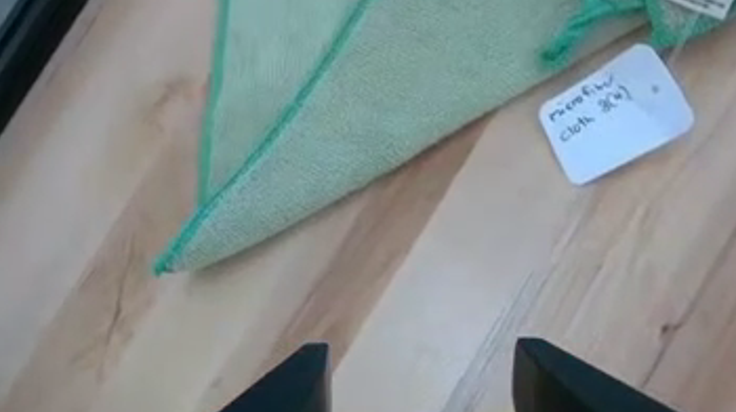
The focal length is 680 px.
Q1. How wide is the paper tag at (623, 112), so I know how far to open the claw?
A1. about 5.1 centimetres

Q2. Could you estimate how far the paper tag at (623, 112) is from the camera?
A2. about 25.8 centimetres

